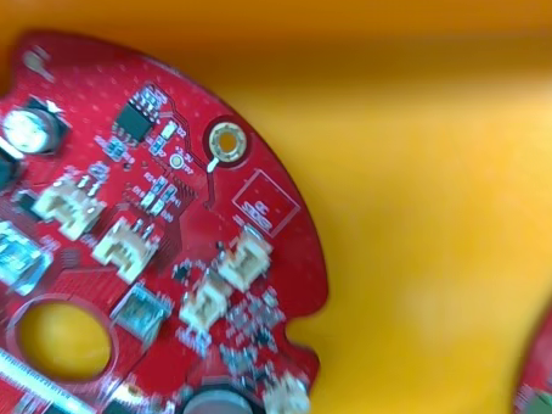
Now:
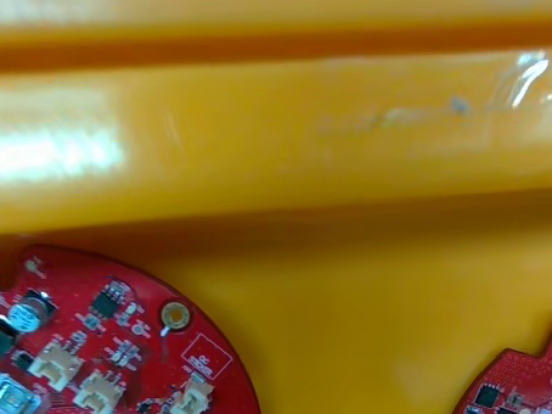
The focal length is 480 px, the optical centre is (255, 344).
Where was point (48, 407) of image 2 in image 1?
[60, 269]
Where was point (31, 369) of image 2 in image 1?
[37, 207]
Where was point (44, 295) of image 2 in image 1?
[52, 106]
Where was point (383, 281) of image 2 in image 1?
[485, 126]
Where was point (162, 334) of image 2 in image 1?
[208, 169]
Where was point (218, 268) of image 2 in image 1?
[277, 95]
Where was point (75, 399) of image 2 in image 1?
[96, 253]
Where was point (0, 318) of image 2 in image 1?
out of view
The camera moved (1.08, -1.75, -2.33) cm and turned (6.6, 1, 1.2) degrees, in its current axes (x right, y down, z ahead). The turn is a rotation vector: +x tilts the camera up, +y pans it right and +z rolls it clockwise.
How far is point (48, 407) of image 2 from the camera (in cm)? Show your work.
Same point in image 1: (60, 269)
Lens distortion: small
Corrected for the turn = (60, 269) rotated by (-6.6, -1, -1.2) degrees = (51, 329)
Shift in y = 329 − 407 = -78 px
Pixels from centre = 329 − 344 = -15 px
Depth = (focal length × move down − pixels from centre × move ahead) / shift = (480 × (-1.75) − (-15) × (-2.33)) / (-78) = (-840 − 34.95) / (-78) = -874.95 / (-78) = 11.2 cm
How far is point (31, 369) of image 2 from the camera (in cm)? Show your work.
Same point in image 1: (37, 207)
Lens distortion: small
Corrected for the turn = (37, 207) rotated by (-6.6, -1, -1.2) degrees = (30, 269)
Shift in y = 269 − 369 = -100 px
Pixels from centre = 269 − 344 = -75 px
Depth = (focal length × move down − pixels from centre × move ahead) / shift = (480 × (-1.75) − (-75) × (-2.33)) / (-100) = (-840 − 174.75) / (-100) = -1014.75 / (-100) = 10.1 cm
